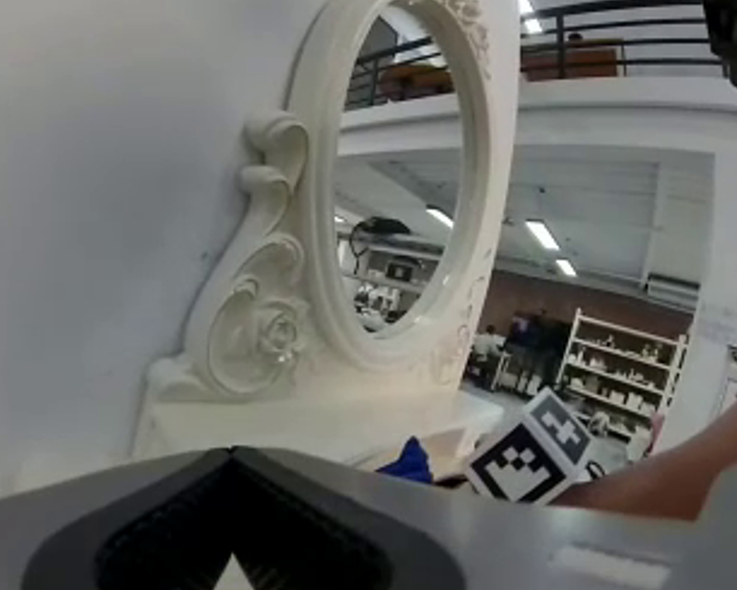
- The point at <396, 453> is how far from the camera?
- 45.8cm
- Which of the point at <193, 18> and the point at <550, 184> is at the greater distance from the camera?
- The point at <550, 184>
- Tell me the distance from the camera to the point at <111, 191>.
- 26.3cm
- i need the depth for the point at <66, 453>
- 27.0cm
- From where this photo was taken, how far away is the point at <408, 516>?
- 8.0cm
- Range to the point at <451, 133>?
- 317.4cm
